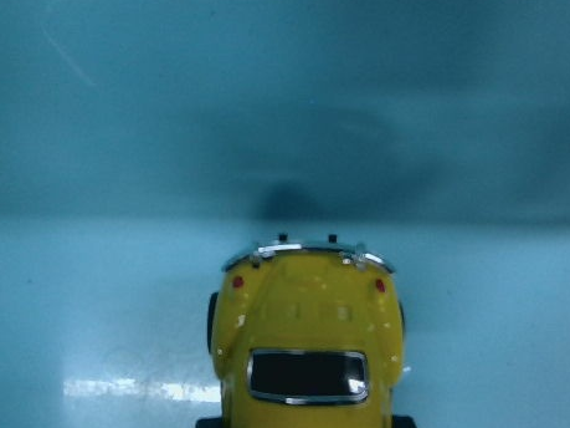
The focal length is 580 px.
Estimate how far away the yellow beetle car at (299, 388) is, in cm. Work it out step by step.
Actual size ≈ 3.9 cm
Edges: (221, 388), (391, 388)
Size in the image = 391 - 221 = 170 px
Distance from the camera = focal length * actual size / size in the image = 580 * 3.9 / 170 = 13.3 cm
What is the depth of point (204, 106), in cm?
15.9
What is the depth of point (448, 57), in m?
0.15
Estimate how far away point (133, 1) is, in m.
0.15
